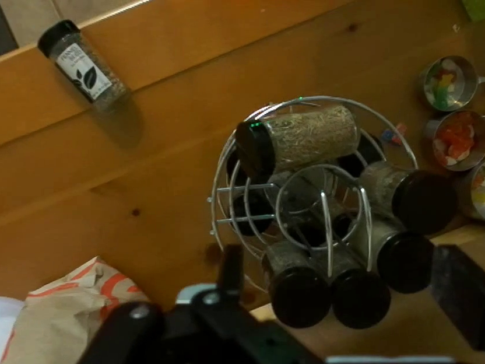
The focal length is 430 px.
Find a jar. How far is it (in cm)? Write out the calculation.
Location: (65, 48)
Opposite edges: (69, 80), (97, 54)
Span in pixels = sqrt((97 - 69)**2 + (80 - 54)**2) = 38 px
Physical span ~ 3.9 cm
Distance = focal length * physical span / span in pixels = 430 * 3.9 / 38 = 44.1 cm
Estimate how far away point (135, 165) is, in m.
0.505
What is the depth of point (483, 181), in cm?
52.7
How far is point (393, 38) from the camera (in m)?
0.496
